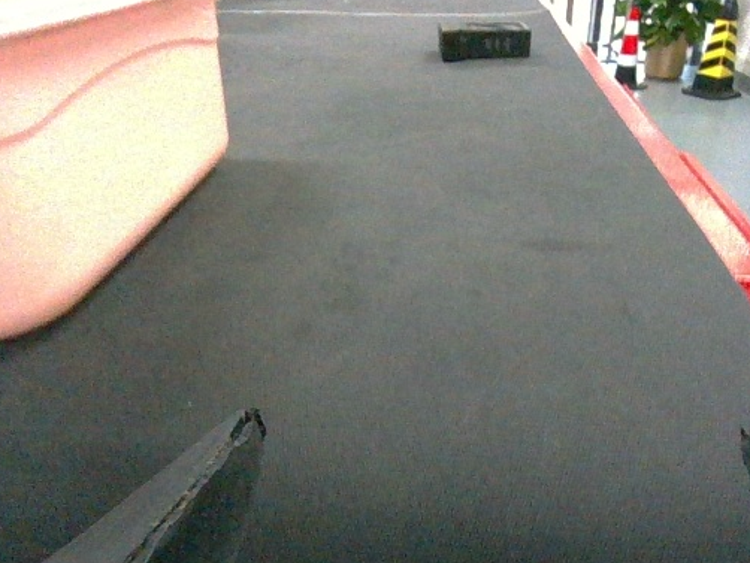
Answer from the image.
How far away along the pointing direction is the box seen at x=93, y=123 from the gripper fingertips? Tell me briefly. 21 centimeters ahead.
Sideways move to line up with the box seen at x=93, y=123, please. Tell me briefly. 18 centimeters left, roughly.
